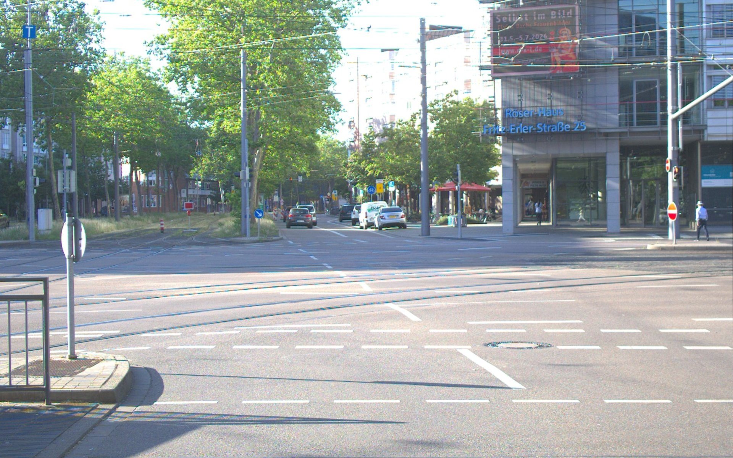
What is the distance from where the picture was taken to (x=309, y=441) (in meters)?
8.62

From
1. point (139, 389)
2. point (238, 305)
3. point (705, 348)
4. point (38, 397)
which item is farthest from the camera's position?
point (238, 305)

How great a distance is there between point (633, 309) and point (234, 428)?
1085 cm

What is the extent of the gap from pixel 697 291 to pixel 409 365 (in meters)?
11.1

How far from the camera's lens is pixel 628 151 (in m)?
62.5

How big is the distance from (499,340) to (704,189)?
171 feet

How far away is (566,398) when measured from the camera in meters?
10.6

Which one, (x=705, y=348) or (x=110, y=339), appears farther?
(x=110, y=339)

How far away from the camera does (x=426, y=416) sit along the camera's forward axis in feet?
31.7

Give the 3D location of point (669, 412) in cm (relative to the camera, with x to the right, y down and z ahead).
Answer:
(231, 142, 993)

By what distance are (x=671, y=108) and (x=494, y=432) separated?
55.3m

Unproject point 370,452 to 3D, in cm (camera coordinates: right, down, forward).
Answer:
(4, 142, 819)

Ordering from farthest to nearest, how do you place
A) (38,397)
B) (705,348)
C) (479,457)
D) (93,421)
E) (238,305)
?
(238,305)
(705,348)
(38,397)
(93,421)
(479,457)

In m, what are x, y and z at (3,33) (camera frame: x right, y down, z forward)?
(-19.72, -10.40, 71.58)

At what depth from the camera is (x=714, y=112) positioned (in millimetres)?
61520

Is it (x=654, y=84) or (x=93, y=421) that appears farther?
(x=654, y=84)

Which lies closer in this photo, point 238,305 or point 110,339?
point 110,339

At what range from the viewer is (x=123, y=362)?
12052 mm

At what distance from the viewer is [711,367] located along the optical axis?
41.1 ft

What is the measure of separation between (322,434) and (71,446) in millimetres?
1651

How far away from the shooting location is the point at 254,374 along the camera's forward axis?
1202 cm

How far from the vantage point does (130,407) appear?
10147 millimetres

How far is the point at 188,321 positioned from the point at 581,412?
30.0 feet
